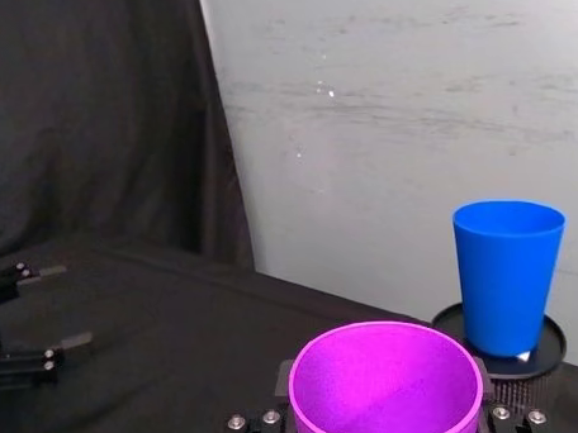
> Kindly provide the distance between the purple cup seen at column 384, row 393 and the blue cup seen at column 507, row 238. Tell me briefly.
They're about 13.4 cm apart.
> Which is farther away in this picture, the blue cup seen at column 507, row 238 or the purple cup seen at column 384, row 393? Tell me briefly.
Probably the blue cup.
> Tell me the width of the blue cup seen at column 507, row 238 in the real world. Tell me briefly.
5.1 cm wide.
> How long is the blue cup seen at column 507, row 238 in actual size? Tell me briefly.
Approximately 9.7 cm.
